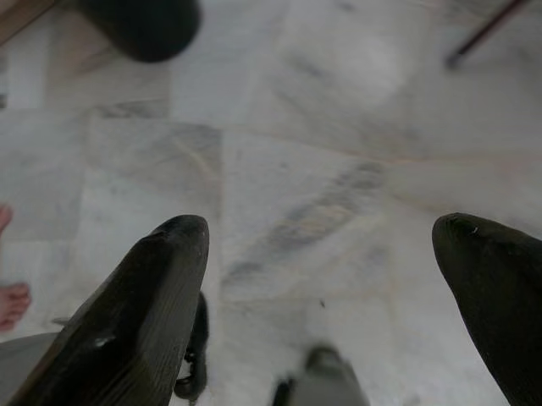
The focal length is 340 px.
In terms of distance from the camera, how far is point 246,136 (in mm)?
752

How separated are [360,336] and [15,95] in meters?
0.995

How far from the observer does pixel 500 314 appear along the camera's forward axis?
2.79 inches

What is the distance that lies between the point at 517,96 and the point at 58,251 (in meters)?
1.139

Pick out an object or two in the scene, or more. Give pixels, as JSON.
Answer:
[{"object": "bin", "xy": [145, 24]}]

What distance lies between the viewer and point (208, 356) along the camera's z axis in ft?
2.155

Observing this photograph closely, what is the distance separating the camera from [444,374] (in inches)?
24.22

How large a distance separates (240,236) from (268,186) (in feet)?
0.386

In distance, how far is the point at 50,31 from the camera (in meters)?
0.883

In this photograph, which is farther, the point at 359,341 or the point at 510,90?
the point at 510,90

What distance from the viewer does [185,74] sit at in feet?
2.735

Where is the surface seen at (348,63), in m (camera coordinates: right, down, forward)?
(0.187, -0.322, 0.801)

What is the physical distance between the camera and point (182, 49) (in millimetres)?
844

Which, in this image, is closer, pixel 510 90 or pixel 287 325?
pixel 287 325

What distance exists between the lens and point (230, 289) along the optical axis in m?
0.678

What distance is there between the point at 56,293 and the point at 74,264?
71 mm

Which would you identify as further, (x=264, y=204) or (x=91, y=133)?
(x=91, y=133)

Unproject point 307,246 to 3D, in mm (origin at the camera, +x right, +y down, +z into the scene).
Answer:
(77, 91, 678)
